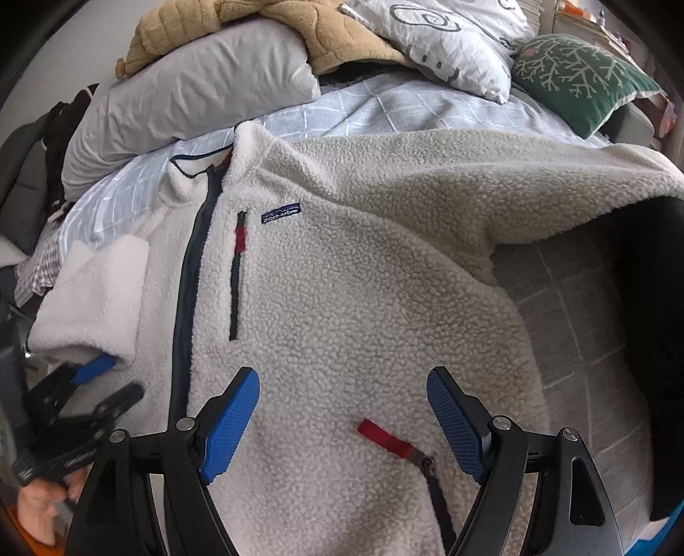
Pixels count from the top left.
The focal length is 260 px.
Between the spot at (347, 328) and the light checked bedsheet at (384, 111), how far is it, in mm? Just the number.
363
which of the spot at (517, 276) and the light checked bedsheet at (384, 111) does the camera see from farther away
light checked bedsheet at (384, 111)
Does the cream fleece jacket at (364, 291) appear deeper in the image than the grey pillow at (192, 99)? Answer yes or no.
no
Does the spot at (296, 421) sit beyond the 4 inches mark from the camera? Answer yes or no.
yes
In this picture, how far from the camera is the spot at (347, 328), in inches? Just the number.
7.7
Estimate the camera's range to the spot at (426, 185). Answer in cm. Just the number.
19.3
